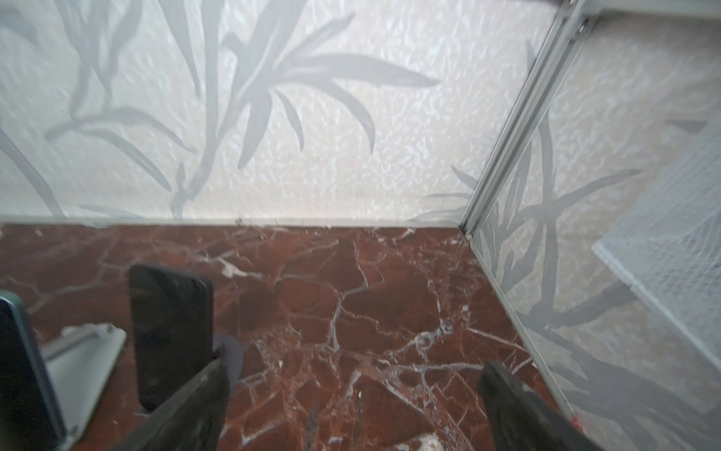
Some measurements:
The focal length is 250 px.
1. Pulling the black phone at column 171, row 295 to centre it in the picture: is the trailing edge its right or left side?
left
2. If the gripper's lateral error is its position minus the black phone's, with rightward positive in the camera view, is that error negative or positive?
positive
